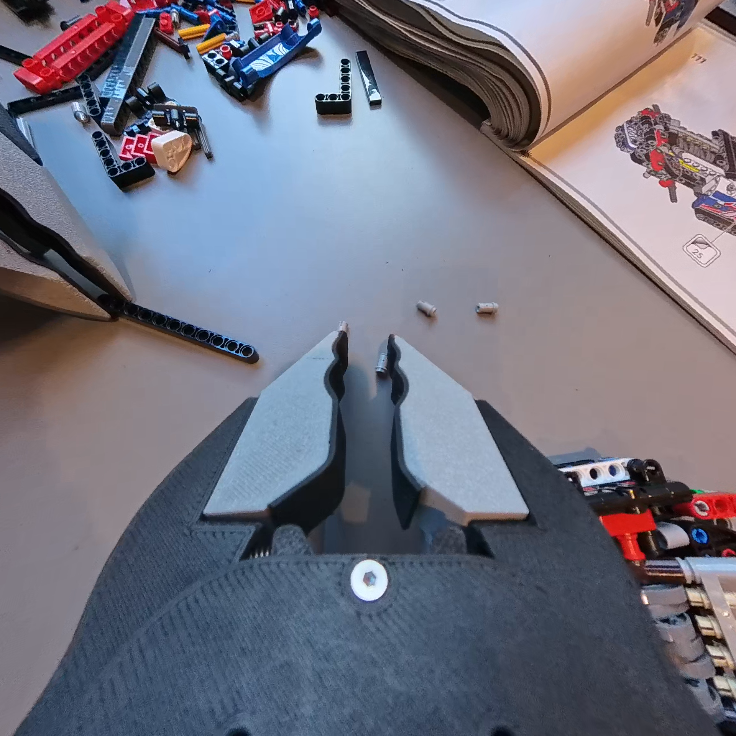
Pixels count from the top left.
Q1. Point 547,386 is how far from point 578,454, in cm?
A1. 3.4 centimeters

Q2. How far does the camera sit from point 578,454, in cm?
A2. 14.5 centimeters

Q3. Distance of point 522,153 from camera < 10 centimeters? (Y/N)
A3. N

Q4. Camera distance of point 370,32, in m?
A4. 0.219 meters

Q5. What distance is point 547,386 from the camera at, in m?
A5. 0.154 meters

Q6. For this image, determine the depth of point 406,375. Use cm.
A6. 10.6 centimeters

